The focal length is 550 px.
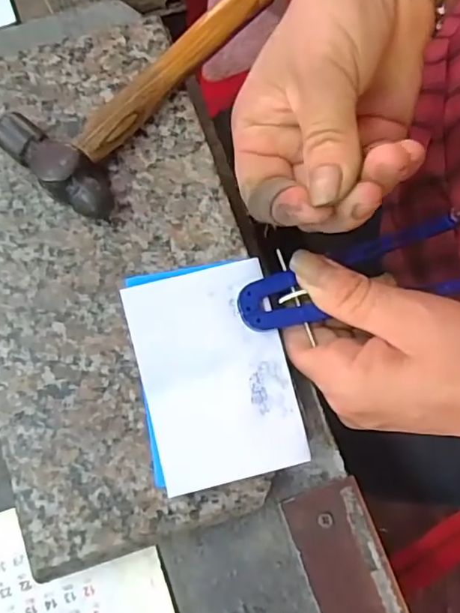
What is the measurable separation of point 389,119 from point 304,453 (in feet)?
0.501

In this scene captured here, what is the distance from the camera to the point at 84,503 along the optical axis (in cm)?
22.8

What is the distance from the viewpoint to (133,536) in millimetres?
227

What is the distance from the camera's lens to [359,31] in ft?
0.690

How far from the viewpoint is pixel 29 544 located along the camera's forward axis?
223 mm

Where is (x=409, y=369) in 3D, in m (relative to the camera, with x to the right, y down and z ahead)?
(0.070, 0.025, 0.219)

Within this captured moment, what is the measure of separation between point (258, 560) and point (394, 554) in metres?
0.585

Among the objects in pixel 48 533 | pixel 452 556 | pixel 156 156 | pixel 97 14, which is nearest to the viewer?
pixel 48 533

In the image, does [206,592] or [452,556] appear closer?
[206,592]

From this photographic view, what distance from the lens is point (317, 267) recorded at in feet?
0.794

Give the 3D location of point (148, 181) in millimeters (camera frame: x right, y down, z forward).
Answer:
(-39, -60, 262)

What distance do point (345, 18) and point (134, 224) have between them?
12.3 cm

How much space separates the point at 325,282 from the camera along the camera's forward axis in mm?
240

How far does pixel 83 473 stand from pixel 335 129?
17.5 cm

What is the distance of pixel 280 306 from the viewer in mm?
248

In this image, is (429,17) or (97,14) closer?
(429,17)

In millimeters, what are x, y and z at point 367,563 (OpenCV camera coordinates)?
(62, 116, 251)

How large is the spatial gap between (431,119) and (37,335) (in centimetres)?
27.4

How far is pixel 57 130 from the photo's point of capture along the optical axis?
26.5 cm

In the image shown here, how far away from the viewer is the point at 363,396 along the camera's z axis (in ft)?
0.737

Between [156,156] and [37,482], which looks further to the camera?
[156,156]

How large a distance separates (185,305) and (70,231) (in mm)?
65

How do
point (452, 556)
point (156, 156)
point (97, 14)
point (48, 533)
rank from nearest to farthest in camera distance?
1. point (48, 533)
2. point (156, 156)
3. point (97, 14)
4. point (452, 556)
